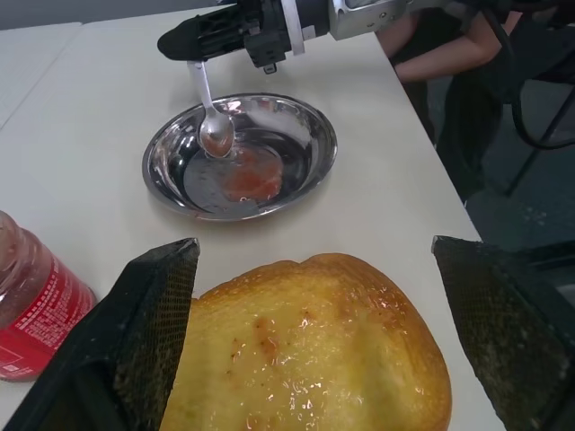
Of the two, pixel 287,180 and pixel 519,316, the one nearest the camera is pixel 519,316.
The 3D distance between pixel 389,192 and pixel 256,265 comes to 10.3 cm.
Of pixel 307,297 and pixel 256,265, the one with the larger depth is pixel 256,265.
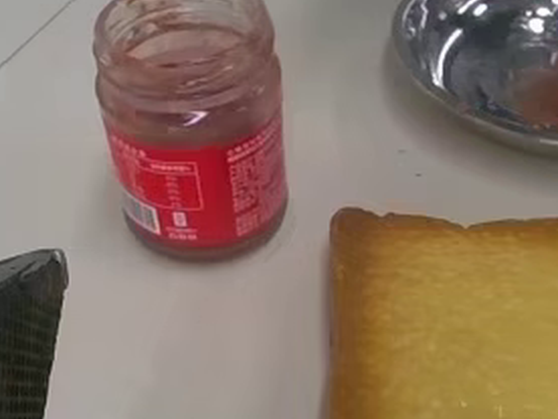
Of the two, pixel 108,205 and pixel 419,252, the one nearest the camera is pixel 419,252.
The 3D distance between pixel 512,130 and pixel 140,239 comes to 13.6 cm.
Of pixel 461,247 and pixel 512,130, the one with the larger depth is pixel 512,130.
